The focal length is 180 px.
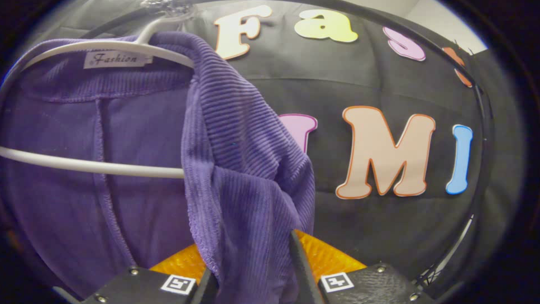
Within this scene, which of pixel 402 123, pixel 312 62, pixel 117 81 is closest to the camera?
pixel 117 81

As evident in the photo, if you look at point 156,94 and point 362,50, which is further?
point 362,50

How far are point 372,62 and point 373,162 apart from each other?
0.37 m

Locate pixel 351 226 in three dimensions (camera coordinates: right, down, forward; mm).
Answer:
(261, 259, 474)

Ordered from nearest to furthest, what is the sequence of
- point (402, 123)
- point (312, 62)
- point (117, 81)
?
point (117, 81) < point (402, 123) < point (312, 62)

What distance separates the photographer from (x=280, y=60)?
1.725ft

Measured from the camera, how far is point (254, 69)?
546 mm

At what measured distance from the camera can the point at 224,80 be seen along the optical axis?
0.392 ft

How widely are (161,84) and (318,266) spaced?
0.17 m

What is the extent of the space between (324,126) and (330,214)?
297mm

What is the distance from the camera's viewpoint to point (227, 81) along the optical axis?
0.399ft

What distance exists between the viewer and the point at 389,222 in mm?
450

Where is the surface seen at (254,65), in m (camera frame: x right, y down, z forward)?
(-0.047, -0.341, 0.547)

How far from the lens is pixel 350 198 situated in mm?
472

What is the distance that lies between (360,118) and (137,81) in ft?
1.59

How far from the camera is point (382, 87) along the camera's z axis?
0.44m

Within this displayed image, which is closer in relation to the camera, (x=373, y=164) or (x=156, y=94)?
(x=156, y=94)

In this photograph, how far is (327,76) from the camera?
48.2 cm

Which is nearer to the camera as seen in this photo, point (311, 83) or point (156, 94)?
point (156, 94)

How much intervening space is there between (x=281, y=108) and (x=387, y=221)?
0.54 metres

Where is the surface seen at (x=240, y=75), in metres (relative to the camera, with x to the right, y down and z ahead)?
(-0.095, -0.301, 0.556)

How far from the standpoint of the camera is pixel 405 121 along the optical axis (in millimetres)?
422

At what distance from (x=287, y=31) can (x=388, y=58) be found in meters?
0.39
